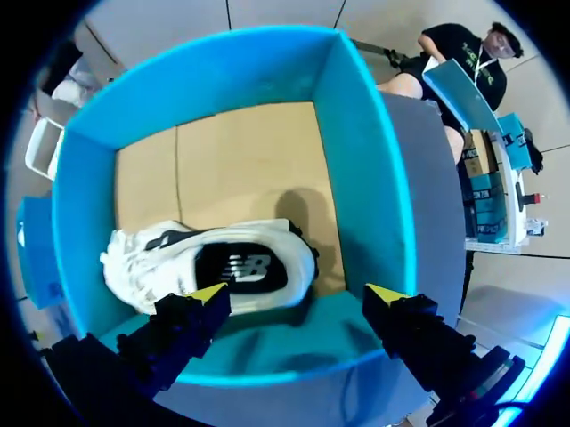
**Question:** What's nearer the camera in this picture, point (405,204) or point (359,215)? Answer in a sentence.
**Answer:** When point (405,204) and point (359,215) are compared by distance to the camera, the closer is point (405,204).

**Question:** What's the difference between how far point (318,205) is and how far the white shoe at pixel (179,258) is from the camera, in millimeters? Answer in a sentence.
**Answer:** With the white shoe at pixel (179,258) set to zero depth, point (318,205) sits at 124mm.

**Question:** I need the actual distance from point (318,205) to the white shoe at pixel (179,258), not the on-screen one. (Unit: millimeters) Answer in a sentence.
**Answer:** The distance separating point (318,205) and the white shoe at pixel (179,258) is roughly 177mm.

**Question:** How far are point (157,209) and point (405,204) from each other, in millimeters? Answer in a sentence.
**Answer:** Point (405,204) lies at a distance from point (157,209) of about 293mm.

